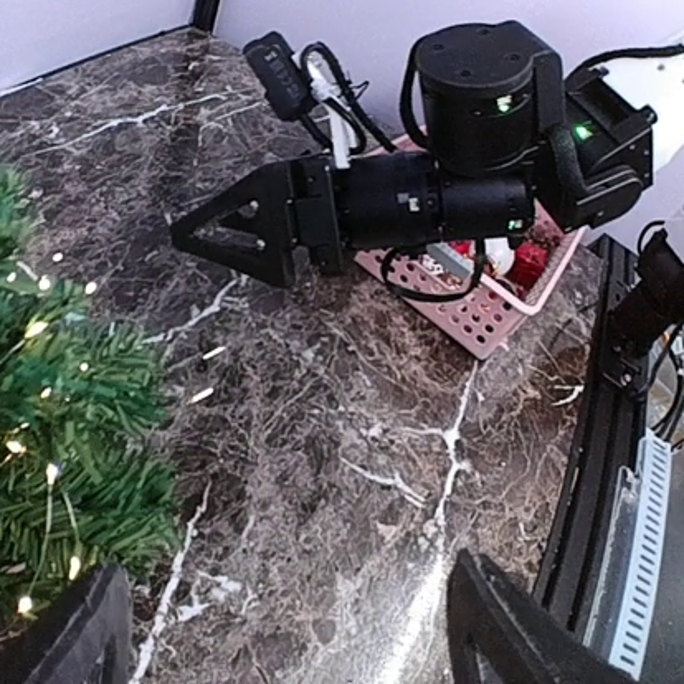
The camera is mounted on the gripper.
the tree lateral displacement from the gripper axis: left 70 mm
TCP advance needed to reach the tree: 57 mm
